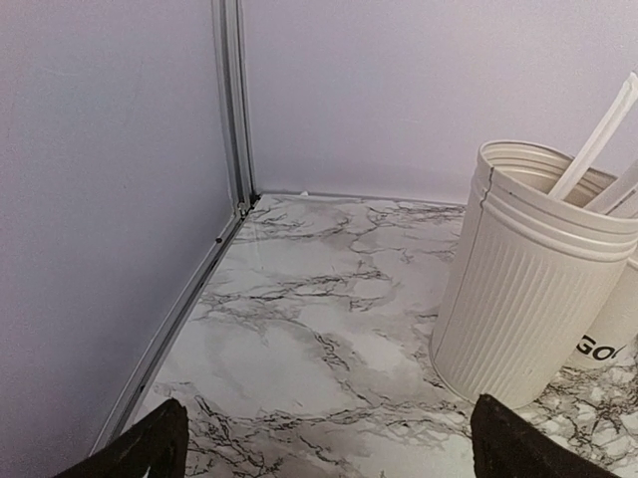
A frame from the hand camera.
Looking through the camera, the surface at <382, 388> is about 8.6 inches away.
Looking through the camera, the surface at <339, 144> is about 18.1 inches away.
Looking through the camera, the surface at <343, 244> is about 14.4 inches away.
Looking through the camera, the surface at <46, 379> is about 6.3 inches away.
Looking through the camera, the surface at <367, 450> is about 7.1 inches away.
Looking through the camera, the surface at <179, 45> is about 11.8 inches away.
